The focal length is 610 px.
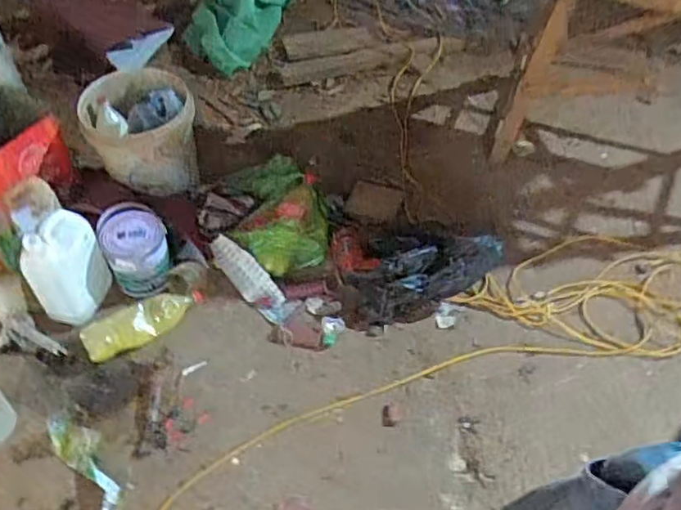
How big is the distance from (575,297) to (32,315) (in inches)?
59.17

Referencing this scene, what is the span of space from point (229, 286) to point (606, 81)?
4.801 ft

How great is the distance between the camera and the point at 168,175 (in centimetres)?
183.5

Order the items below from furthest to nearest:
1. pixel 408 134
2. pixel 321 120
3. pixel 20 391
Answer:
1. pixel 321 120
2. pixel 408 134
3. pixel 20 391

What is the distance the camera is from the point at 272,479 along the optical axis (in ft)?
4.577

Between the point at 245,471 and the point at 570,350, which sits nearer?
the point at 245,471

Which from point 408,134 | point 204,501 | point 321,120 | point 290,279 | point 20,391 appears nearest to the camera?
point 204,501

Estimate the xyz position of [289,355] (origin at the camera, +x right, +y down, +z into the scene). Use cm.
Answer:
(-13.4, 26.4, 159.8)

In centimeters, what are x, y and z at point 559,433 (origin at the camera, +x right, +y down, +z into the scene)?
(52.2, 42.7, 146.4)

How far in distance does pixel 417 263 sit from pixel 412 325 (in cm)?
17.0

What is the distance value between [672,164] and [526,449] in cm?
123.0

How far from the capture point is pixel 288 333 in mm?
1591

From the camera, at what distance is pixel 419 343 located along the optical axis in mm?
1624

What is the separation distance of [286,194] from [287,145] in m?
0.592

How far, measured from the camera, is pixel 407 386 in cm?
153.4

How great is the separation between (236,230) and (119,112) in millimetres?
528

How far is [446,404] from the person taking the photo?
151.6 centimetres

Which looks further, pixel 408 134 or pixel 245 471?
pixel 408 134

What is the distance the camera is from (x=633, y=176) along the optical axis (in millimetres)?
2065

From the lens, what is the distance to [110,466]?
1386 mm

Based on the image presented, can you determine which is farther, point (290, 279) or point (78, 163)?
point (78, 163)

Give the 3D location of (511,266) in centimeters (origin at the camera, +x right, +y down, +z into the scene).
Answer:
(49.4, 3.4, 177.7)

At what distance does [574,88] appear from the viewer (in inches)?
82.21
